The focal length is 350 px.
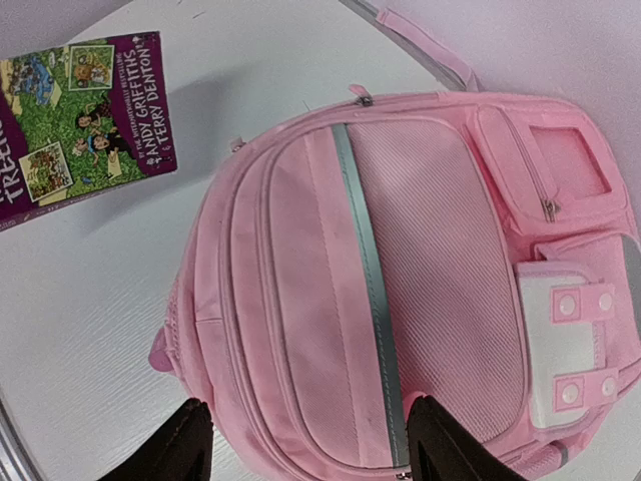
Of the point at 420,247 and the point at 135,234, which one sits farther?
the point at 135,234

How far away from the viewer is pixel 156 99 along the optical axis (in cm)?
26.4

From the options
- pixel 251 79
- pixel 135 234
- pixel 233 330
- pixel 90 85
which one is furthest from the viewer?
pixel 251 79

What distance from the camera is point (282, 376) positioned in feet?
0.56

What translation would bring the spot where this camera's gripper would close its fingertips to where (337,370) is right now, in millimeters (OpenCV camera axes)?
(10, 17, 80)

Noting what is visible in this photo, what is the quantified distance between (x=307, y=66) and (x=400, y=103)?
0.725 feet

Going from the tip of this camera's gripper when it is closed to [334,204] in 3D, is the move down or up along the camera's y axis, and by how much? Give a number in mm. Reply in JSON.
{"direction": "up", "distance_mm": 72}

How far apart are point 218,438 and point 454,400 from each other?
0.22 metres

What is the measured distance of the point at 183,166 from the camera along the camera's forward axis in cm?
36.0

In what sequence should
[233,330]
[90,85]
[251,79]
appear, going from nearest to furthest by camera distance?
[233,330], [90,85], [251,79]

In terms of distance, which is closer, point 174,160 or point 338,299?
point 338,299

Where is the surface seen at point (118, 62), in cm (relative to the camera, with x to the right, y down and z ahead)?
(-16.8, -15.4, 23.8)

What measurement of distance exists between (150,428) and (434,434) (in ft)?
1.03

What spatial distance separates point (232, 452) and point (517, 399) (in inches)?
9.84

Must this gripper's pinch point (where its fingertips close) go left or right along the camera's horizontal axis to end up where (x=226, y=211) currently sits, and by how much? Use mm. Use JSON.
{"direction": "left", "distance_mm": 53}

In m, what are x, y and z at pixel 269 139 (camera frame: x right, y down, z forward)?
(-0.028, -0.065, 0.214)

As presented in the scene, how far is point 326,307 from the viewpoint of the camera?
184mm

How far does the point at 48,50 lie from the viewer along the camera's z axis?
0.20 metres

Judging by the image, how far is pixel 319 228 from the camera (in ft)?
0.65

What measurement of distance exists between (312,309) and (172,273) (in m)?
0.20

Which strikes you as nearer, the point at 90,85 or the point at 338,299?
the point at 338,299

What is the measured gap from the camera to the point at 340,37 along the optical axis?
0.42 metres

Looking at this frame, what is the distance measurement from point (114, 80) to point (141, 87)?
26mm

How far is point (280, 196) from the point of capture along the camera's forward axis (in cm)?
20.2

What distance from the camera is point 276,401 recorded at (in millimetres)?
172

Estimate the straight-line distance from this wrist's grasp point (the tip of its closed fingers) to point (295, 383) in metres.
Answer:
0.08

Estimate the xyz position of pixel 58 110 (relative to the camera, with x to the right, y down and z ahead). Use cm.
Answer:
(-20.8, -10.7, 21.5)
